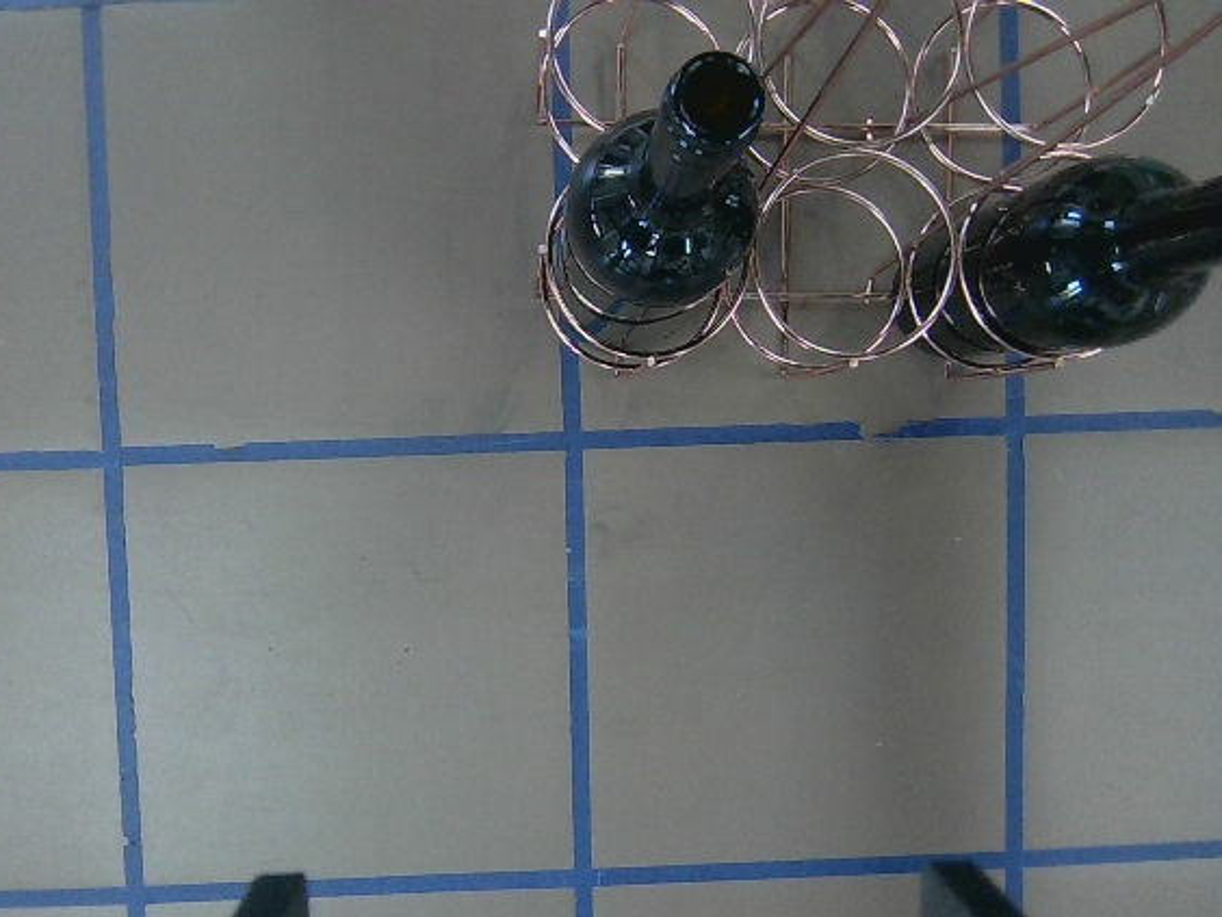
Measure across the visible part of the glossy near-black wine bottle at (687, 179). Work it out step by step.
Actual size ≈ 6.5 cm
Edge pixels: (575, 171), (752, 184)
Apparent size = sqrt((752 - 575)^2 + (184 - 171)^2) = 177 px
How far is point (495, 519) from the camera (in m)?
0.535
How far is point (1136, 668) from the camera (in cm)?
54.5
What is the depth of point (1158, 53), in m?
0.525
